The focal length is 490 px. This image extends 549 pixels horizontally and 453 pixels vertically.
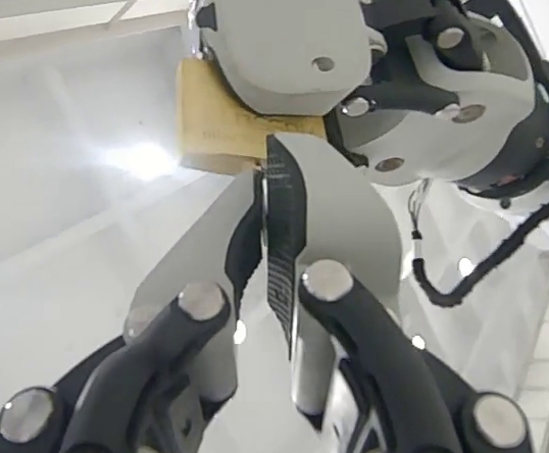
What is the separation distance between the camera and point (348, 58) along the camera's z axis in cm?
12.9

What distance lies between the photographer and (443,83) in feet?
0.496

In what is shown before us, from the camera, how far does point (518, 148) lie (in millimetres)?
201

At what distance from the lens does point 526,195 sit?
23.2cm

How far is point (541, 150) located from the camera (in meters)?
0.205

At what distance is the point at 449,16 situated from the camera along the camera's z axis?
0.468ft

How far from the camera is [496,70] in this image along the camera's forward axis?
0.170 m

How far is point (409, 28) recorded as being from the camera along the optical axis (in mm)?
145
